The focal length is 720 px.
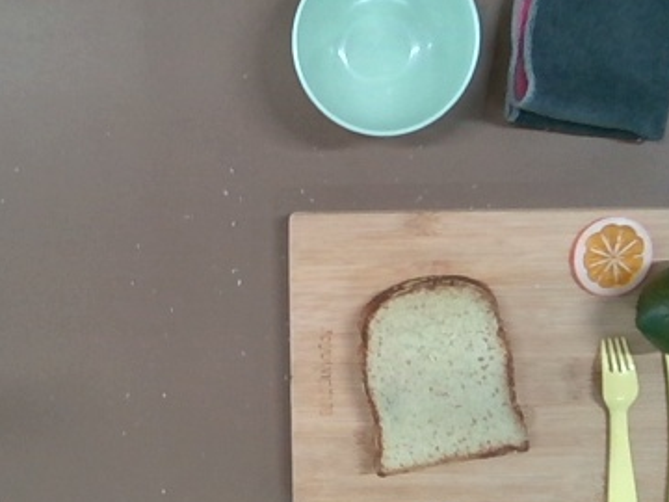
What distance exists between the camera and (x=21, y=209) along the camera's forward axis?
523mm

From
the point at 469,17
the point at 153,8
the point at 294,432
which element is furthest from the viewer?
the point at 294,432

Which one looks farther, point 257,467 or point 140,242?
point 257,467

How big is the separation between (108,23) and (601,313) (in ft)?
1.365

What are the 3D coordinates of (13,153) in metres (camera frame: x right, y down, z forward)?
(-0.239, -0.073, 0.516)

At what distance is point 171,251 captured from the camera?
535mm

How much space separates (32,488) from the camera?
56.2 cm

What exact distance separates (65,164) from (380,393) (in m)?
0.291

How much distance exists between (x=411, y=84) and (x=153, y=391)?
0.301 meters

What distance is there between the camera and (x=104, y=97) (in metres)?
0.513

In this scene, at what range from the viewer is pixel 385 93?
50.7 centimetres

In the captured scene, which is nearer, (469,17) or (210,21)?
(469,17)

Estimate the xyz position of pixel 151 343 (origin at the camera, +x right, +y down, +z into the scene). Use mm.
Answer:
(-142, 71, 546)

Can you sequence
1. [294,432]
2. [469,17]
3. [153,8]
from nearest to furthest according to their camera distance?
[469,17] → [153,8] → [294,432]

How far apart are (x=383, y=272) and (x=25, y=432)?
12.30 inches

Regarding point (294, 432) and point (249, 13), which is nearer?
point (249, 13)

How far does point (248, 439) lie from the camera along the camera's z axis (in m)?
0.564

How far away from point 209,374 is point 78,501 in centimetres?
15.5

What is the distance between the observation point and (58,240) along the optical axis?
0.529 meters

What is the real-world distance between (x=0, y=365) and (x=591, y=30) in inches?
19.61

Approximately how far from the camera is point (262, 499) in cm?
57.3

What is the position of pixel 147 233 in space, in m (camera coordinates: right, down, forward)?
(-0.141, -0.013, 0.532)

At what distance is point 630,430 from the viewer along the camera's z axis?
0.565 m
